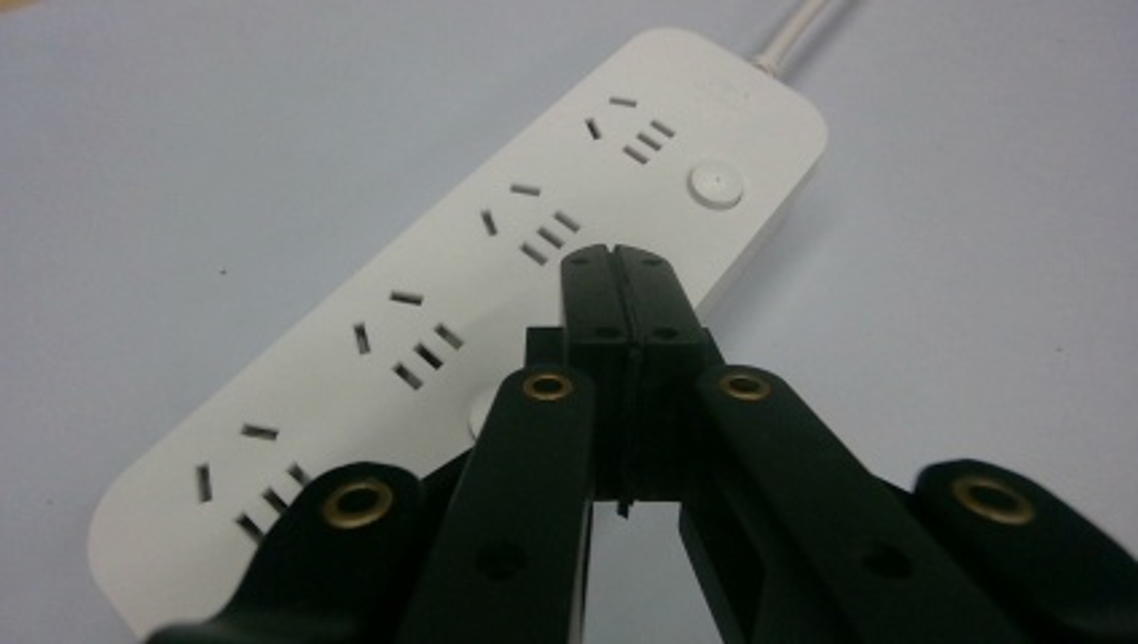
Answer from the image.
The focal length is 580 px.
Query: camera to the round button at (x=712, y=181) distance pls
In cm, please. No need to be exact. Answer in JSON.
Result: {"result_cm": 16}
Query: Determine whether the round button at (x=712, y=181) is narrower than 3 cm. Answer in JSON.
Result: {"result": true}
